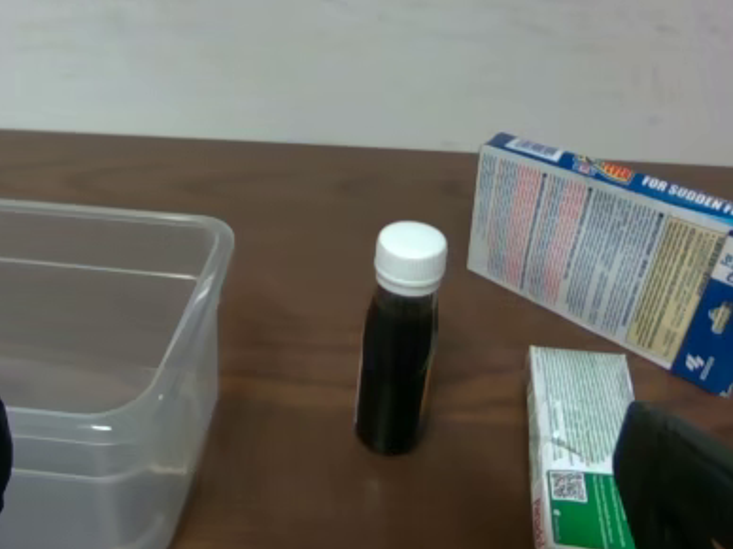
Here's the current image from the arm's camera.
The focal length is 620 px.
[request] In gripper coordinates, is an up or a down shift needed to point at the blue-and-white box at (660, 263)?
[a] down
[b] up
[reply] [a] down
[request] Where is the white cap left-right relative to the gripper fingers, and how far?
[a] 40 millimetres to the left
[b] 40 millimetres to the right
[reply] [b] 40 millimetres to the right
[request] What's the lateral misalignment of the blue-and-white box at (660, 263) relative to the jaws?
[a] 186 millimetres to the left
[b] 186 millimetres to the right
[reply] [b] 186 millimetres to the right
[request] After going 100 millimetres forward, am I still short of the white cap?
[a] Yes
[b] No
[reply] [a] Yes
